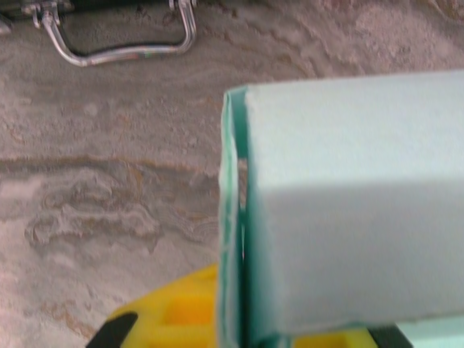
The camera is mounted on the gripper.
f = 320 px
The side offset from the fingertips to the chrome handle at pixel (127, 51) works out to 87 mm to the left.
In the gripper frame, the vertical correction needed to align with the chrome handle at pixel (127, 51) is 45 mm up.
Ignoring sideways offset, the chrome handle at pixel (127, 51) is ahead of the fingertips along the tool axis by 171 mm.
